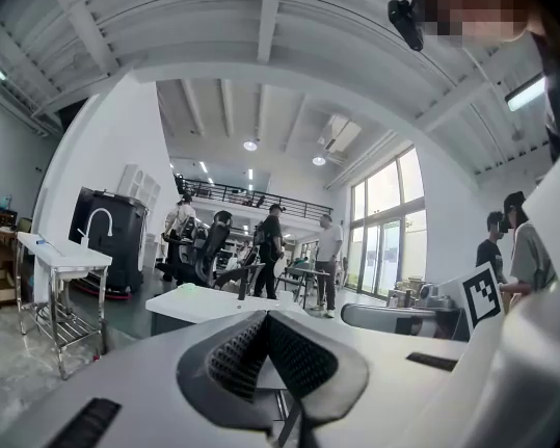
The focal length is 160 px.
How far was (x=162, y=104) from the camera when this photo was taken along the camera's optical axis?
437.5cm

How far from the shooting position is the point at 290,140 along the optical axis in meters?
6.35

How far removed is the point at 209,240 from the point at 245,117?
20.856ft

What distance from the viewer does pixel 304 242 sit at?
21.920 feet

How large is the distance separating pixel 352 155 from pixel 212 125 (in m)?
6.05

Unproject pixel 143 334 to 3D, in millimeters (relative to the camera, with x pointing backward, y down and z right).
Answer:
(-702, 759, -932)

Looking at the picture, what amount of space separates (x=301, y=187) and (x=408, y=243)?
4.81 m

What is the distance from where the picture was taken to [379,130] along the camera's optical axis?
4.24 meters

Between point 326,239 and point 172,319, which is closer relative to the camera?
point 172,319

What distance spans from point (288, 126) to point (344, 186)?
3.48 metres

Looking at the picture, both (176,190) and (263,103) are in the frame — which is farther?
(263,103)

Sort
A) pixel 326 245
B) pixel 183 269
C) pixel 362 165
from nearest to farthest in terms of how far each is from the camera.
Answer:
1. pixel 183 269
2. pixel 326 245
3. pixel 362 165

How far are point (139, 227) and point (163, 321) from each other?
1440 millimetres

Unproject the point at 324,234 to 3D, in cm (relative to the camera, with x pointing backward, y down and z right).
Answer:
(-276.7, 18.0, 79.9)

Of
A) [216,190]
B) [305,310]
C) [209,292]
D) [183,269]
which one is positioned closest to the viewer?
[209,292]

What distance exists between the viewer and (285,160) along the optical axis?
6.96m

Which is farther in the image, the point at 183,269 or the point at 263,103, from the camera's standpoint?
the point at 263,103

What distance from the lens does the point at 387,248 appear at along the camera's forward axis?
4269 millimetres

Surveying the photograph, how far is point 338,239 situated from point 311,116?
193.77 inches

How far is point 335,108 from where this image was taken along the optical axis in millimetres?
4534

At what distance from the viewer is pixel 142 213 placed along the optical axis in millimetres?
1348

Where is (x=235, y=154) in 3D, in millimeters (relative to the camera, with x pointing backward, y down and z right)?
(-6682, -3199, -1978)

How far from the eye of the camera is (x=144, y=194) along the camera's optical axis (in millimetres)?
2482
